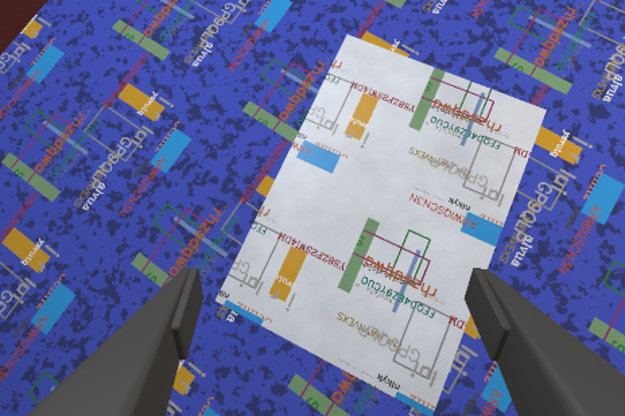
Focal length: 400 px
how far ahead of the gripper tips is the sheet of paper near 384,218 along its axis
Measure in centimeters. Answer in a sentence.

The sheet of paper near 384,218 lies ahead of the gripper tips, along the gripper axis, by 20.3 cm.

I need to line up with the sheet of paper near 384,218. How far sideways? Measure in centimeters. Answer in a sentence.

The horizontal offset in the image from the tool tip to the sheet of paper near 384,218 is 6.5 cm right.

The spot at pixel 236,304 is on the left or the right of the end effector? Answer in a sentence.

To grasp the spot at pixel 236,304, the jaws have to slide left.

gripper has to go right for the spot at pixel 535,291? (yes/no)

yes

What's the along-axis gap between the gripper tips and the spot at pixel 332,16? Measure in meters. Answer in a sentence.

In the gripper's forward direction, the gap from the tips to the spot at pixel 332,16 measures 0.355 m.

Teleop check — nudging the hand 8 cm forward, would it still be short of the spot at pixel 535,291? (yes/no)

yes

